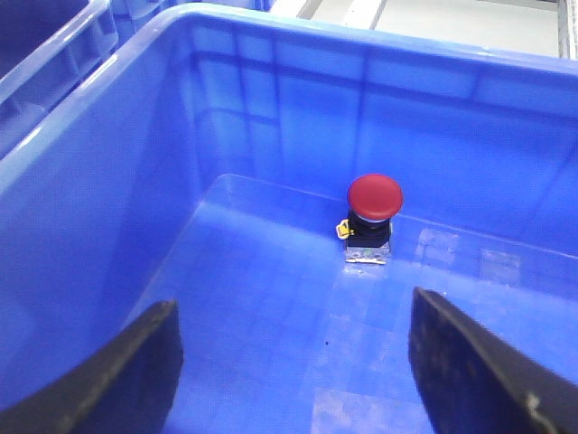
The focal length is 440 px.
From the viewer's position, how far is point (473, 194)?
1.117 ft

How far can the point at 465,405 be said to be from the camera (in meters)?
0.09

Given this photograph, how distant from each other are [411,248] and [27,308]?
0.27 meters

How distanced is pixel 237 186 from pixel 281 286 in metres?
0.11

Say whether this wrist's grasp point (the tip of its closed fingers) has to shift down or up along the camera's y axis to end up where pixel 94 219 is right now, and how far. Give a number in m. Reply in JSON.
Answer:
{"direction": "up", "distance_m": 0.024}

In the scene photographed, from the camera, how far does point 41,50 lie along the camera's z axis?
0.28 m

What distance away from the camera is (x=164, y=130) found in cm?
32.4

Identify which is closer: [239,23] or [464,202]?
[239,23]

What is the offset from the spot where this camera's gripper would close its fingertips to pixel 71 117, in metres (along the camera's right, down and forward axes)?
(-0.120, -0.081, 0.129)

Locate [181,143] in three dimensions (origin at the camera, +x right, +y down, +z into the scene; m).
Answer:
(-0.083, -0.050, 0.352)

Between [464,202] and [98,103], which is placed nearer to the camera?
[98,103]

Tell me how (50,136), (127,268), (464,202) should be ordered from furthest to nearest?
(464,202)
(127,268)
(50,136)

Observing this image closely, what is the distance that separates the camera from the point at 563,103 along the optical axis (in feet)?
0.87

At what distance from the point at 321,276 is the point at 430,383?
252mm

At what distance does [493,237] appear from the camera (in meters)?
0.37

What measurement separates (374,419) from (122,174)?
0.23 metres

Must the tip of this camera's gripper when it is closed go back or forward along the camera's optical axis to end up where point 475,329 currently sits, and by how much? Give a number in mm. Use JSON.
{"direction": "back", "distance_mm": 24}

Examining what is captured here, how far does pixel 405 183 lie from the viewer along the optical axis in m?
0.36

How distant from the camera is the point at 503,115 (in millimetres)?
283

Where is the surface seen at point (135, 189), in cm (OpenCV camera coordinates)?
(-10.4, -1.2, 30.7)

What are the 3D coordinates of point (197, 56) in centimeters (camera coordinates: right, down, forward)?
(-6.5, -11.0, 32.9)

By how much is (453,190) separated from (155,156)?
22.5 cm

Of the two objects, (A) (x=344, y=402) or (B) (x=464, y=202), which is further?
(B) (x=464, y=202)

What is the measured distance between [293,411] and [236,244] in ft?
0.46

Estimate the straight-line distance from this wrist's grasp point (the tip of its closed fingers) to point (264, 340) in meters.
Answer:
0.22

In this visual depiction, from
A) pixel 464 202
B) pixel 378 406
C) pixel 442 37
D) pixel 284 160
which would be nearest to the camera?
pixel 378 406

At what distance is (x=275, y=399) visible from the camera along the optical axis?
0.983 feet
